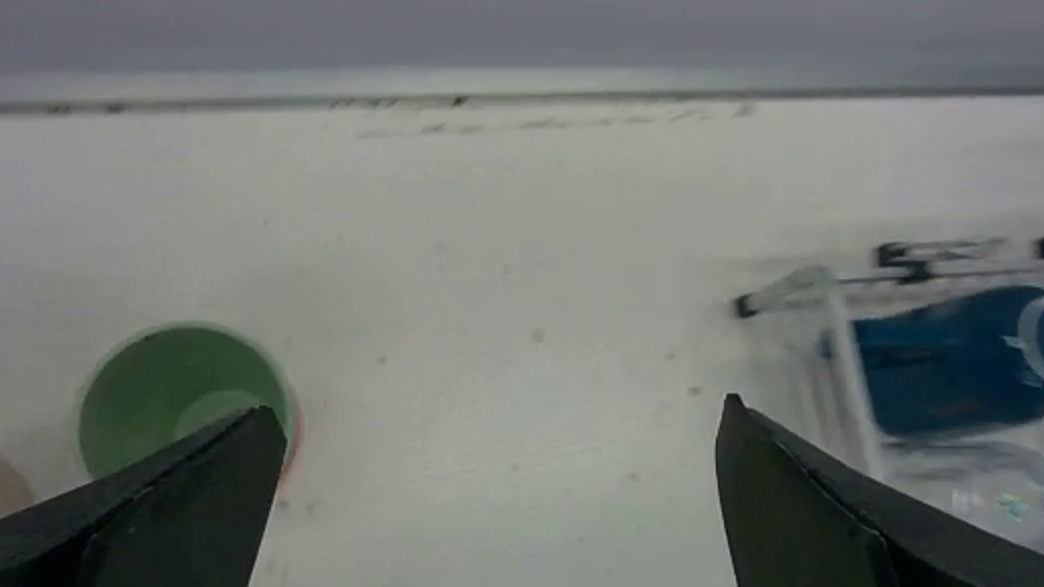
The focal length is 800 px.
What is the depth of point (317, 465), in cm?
44.9
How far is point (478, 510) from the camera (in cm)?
46.5
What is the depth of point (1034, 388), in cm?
39.5
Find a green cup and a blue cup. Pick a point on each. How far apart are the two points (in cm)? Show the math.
Green cup: pixel (182, 376), depth ≈ 32.7 cm
Blue cup: pixel (1006, 355), depth ≈ 39.9 cm
Difference across the image ≈ 38.5 cm
Depth difference = 39.9 − 32.7 = 7.2 cm
Total distance = √(difference across the image² + depth difference²) = √(38.5² + 7.2²) = 39.2 cm
